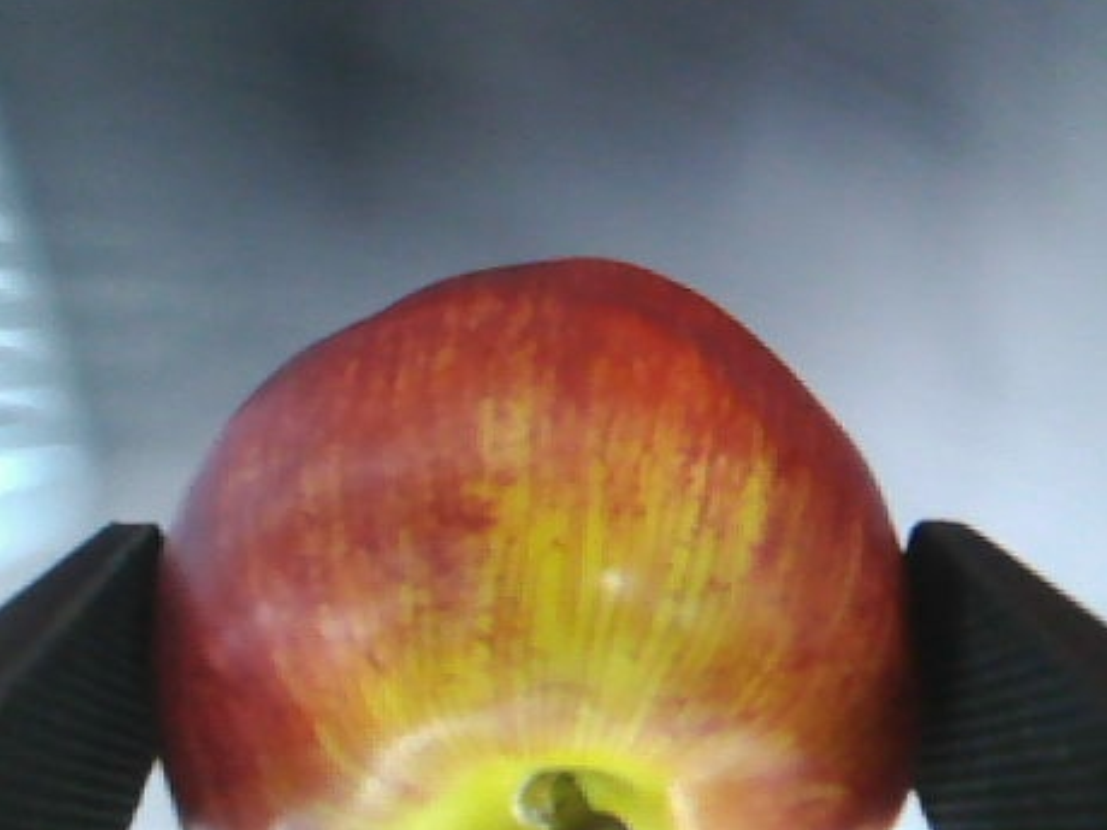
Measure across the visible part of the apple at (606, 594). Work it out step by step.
Actual span: about 6.9 cm
Edge pixels: (160, 594), (903, 594)
Apparent span = 903 - 160 = 743 px
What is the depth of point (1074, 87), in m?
0.201
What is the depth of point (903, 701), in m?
0.110
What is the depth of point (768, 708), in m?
0.097
